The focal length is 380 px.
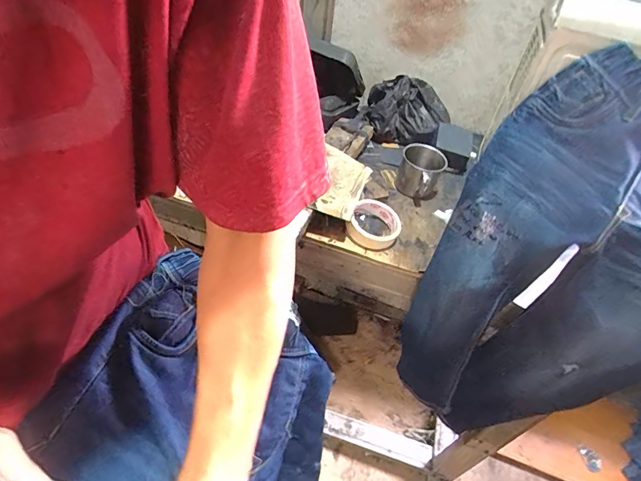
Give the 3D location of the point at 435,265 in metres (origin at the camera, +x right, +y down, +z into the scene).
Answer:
(0.173, 0.037, 0.573)

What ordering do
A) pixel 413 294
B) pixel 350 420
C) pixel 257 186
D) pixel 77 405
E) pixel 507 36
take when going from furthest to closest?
pixel 350 420 → pixel 507 36 → pixel 413 294 → pixel 77 405 → pixel 257 186

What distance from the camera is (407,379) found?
76.9cm

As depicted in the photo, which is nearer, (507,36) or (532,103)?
(532,103)

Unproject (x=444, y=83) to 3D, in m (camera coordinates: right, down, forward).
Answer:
(0.323, -0.409, 0.994)

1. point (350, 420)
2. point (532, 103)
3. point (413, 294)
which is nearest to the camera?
point (532, 103)

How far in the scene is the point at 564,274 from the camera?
19.62 inches

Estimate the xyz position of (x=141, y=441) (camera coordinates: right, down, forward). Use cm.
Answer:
(-16.7, 18.8, 35.6)

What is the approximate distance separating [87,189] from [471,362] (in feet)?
2.080

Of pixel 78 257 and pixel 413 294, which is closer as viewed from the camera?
pixel 78 257

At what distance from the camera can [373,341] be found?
144.4 centimetres

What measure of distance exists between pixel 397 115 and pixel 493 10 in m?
0.306

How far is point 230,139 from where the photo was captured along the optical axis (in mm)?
244

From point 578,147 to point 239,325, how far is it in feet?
1.560

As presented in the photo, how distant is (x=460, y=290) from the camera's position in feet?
1.777

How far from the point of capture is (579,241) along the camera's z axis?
1.415 ft

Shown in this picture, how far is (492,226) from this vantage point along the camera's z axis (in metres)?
0.510

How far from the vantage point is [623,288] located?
45.3cm

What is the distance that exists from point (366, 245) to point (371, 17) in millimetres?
650

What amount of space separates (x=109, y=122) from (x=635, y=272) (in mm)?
540

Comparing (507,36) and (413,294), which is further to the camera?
(507,36)

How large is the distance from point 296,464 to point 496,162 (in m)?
0.464

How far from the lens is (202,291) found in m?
0.330
